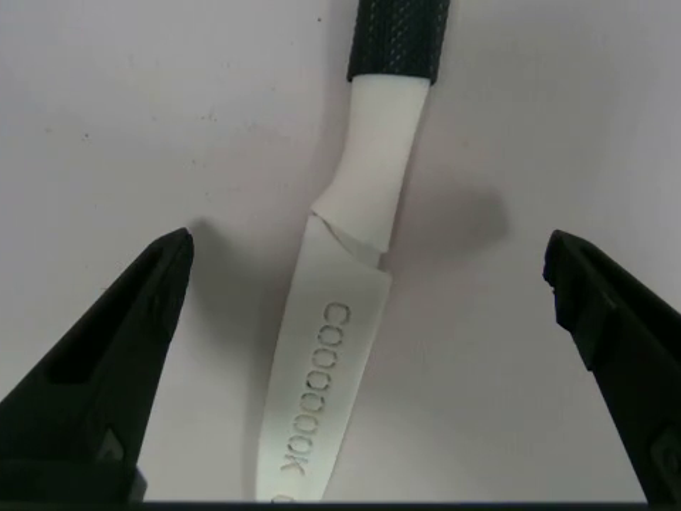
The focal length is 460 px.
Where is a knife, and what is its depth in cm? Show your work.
Pixel: (339, 281)
Edges: (304, 238), (380, 257)
Size in pixels = sqrt((380 - 304)^2 + (257 - 238)^2) = 78 px
Real size: about 2.1 cm
Depth = focal length * real size / size in pixels = 460 * 2.1 / 78 = 12.4 cm
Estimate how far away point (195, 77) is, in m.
0.12
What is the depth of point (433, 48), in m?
0.12
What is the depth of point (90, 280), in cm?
13.6
